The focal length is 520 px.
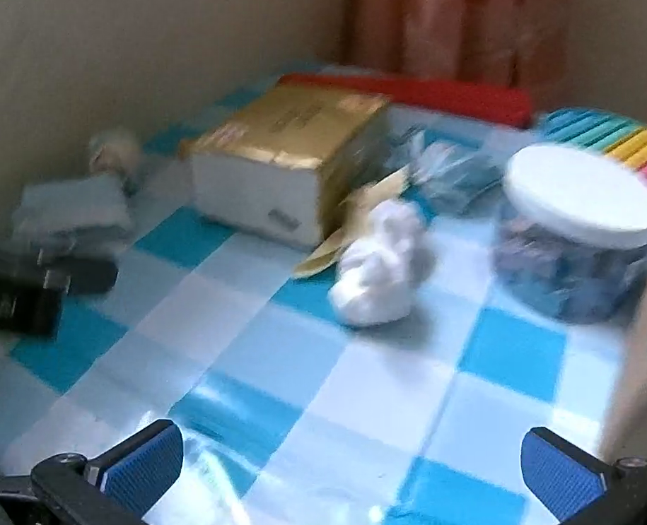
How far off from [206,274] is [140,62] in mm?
239

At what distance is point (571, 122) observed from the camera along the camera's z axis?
20.36 inches

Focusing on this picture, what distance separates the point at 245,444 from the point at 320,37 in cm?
63.1

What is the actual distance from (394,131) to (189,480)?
0.378m

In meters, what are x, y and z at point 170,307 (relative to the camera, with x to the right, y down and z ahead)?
(-0.089, 0.025, 0.298)

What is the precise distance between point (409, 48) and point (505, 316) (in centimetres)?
48.5

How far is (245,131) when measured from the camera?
34.2 centimetres

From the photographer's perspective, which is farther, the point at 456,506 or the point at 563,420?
the point at 563,420

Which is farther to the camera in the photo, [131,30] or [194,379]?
[131,30]

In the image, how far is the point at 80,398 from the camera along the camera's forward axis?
0.794 feet

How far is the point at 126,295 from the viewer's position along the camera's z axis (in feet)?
1.002

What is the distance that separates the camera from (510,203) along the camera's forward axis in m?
0.298

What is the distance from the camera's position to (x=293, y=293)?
0.308m

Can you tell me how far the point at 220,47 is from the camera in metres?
0.529

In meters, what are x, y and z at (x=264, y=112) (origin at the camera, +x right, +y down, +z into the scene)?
(-0.043, -0.107, 0.366)

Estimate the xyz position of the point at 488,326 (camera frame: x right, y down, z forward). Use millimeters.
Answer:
(94, 36, 289)

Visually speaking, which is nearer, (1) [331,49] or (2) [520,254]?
(2) [520,254]

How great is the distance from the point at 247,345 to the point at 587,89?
1139 mm

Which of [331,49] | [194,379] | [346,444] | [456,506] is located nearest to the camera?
[456,506]

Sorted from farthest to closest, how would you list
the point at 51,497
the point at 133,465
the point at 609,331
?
the point at 609,331 → the point at 133,465 → the point at 51,497

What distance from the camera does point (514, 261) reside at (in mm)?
303

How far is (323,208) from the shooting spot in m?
0.324

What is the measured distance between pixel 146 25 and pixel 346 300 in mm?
326
